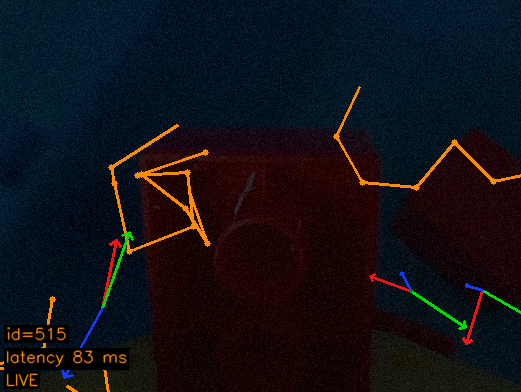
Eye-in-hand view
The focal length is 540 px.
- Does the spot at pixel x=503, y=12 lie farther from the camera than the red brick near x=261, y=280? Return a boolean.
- true
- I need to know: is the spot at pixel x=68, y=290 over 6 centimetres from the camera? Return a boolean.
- true
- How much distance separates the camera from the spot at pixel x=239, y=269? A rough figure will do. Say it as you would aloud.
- eight centimetres
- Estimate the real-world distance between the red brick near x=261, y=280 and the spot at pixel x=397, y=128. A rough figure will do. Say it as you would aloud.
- thirteen centimetres
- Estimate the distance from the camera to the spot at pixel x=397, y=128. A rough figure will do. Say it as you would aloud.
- twenty centimetres
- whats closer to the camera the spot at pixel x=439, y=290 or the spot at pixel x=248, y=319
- the spot at pixel x=248, y=319
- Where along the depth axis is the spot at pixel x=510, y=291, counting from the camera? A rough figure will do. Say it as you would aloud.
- fifteen centimetres
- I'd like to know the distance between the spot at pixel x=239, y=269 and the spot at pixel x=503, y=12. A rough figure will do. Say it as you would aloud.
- eighteen centimetres
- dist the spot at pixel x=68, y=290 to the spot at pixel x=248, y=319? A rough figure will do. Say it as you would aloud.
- four centimetres
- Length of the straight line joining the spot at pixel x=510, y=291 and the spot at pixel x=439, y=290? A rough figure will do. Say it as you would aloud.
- three centimetres
